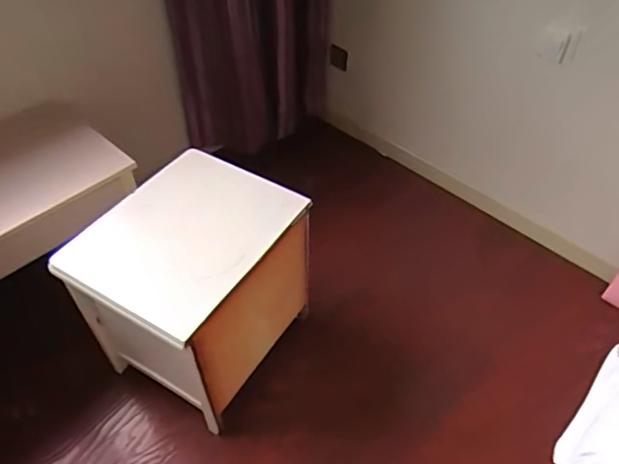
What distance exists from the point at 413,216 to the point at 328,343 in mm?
753

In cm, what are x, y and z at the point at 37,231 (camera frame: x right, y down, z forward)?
(-65.6, -0.1, 127.9)

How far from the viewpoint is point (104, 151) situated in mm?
1371

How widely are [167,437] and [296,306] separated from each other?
47.8 cm

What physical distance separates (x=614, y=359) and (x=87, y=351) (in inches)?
56.55

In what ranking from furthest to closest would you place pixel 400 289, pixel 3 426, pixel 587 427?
pixel 400 289, pixel 3 426, pixel 587 427

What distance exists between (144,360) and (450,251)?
1268 mm

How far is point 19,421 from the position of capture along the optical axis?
5.510 feet

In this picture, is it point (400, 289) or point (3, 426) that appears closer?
point (3, 426)

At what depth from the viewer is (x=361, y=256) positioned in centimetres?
199.6

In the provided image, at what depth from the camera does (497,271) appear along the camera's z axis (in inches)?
78.14

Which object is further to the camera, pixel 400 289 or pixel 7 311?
pixel 400 289

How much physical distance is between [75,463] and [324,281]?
949 mm

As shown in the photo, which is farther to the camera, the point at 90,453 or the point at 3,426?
the point at 3,426

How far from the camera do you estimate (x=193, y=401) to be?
1349mm

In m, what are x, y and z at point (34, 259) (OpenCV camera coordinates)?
(-0.684, 0.070, 1.317)

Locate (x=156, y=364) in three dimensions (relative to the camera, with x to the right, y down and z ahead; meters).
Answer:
(-0.395, 0.343, 1.354)

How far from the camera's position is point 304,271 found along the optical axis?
1364 millimetres

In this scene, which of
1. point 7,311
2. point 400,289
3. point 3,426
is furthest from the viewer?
point 400,289

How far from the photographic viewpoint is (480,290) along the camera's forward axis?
1994 mm

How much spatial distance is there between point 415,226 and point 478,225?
0.833 ft

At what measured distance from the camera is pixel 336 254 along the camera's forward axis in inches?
77.53

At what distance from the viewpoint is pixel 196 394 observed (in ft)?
4.41
